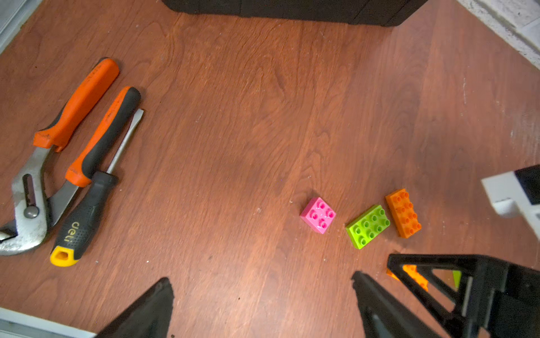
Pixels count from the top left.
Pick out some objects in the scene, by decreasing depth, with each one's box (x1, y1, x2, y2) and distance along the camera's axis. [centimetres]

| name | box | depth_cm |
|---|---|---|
| orange toy brick | [385, 189, 422, 238] | 29.2 |
| green toy brick | [346, 205, 390, 249] | 27.5 |
| pink toy brick | [300, 197, 336, 234] | 24.5 |
| black screwdriver | [50, 109, 144, 267] | 17.5 |

